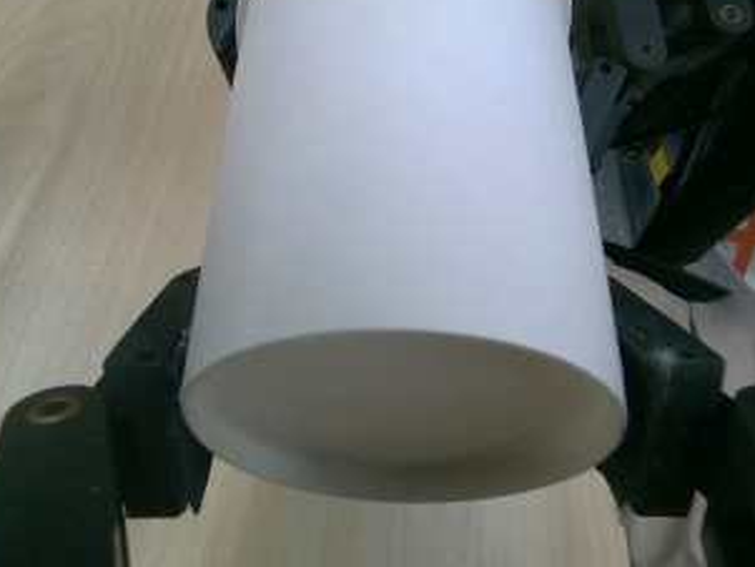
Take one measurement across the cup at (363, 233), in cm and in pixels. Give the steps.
Real size ≈ 5.1 cm
Edge pixels: (211, 233), (598, 233)
Apparent size = 598 - 211 = 387 px
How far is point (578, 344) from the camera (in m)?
0.062
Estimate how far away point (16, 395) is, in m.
0.157
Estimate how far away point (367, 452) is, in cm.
8.7
